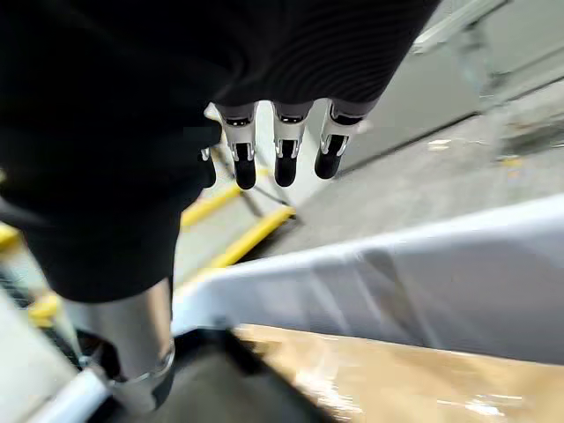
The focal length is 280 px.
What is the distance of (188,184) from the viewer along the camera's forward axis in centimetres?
6.6

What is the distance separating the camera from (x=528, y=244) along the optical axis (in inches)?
4.68

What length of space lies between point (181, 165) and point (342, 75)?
47mm

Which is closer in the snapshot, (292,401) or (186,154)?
(186,154)

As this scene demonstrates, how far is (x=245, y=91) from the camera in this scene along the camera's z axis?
0.075 metres

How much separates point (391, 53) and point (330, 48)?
0.016 meters

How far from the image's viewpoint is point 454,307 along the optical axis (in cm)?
15.3

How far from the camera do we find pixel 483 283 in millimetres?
138

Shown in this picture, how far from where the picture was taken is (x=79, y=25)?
40 millimetres

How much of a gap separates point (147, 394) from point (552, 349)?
16.9 cm

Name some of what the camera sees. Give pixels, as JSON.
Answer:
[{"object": "box wall", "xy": [422, 281]}]

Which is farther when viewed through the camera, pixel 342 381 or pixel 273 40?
pixel 342 381

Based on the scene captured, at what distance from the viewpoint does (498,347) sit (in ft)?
0.463

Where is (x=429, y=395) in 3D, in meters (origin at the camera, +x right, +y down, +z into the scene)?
(0.068, 0.072, 0.118)

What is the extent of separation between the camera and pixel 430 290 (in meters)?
0.159

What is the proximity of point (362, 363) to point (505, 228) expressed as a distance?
95mm

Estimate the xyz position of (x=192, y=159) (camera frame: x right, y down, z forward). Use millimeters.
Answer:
(-17, -15, 64)
